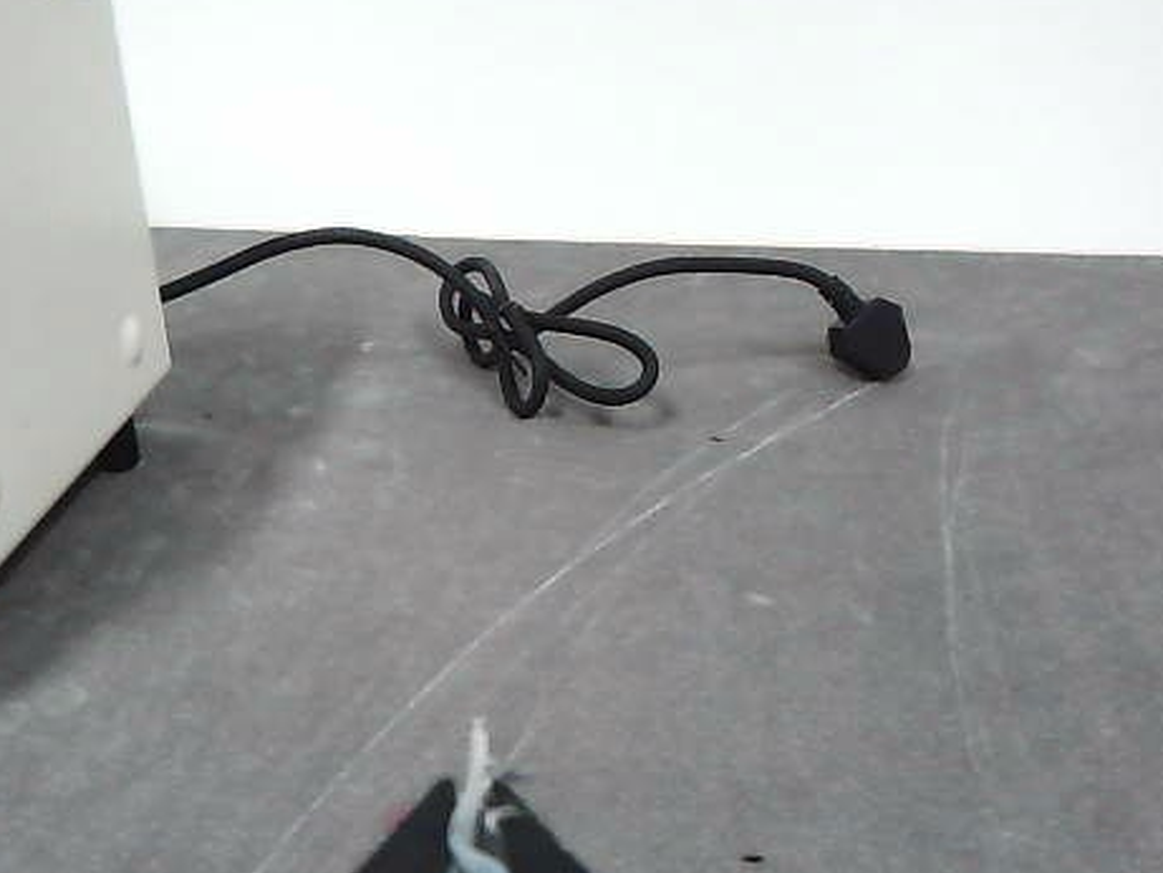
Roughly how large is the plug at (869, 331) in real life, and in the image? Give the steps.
Real size ~ 3.5 cm
Edge pixels: (869, 301), (869, 377)
Size in pixels = 377 - 301 = 76 px
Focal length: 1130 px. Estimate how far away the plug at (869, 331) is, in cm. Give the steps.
Depth = focal length * real size / size in pixels = 1130 * 3.5 / 76 = 52.0 cm
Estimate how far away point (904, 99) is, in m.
0.653
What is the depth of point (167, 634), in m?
0.366
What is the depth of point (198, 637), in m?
0.365
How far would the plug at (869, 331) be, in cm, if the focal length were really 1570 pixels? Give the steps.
Depth = focal length * real size / size in pixels = 1570 * 3.5 / 76 = 72.3 cm
